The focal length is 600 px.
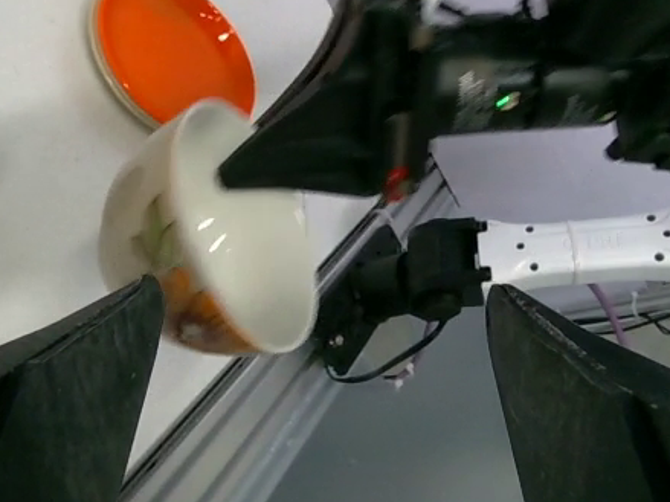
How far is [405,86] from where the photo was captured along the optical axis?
275mm

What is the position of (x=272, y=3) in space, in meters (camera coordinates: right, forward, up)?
(-0.070, 0.653, 0.276)

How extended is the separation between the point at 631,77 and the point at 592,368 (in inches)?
9.62

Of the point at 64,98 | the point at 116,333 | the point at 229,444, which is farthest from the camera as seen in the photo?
the point at 229,444

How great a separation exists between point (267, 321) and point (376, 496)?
1.220ft

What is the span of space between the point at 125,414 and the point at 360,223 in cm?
56.3

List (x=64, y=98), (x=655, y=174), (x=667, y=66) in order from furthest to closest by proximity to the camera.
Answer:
(x=655, y=174) > (x=64, y=98) > (x=667, y=66)

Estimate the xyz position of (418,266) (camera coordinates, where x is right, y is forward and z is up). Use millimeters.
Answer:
(77, 548, -14)

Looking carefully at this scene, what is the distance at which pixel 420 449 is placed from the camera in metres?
0.662

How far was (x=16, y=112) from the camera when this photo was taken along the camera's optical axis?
40.4 cm

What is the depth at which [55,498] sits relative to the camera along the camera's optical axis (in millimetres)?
100

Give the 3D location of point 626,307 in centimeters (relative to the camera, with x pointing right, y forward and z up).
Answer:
(39.3, 79.9, -7.6)

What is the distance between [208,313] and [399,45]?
0.142 metres

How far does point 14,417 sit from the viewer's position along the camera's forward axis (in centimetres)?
8.8

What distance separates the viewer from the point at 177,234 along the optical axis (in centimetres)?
21.5

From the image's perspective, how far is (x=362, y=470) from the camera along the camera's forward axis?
0.582 m

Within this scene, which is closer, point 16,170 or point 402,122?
point 402,122

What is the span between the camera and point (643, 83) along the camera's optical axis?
288 millimetres

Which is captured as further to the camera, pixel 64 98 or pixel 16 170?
pixel 64 98

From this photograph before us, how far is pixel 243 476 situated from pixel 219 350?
268 millimetres

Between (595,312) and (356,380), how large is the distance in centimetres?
42.0

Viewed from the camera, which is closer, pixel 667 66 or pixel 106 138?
pixel 667 66

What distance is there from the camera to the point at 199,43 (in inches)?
20.96
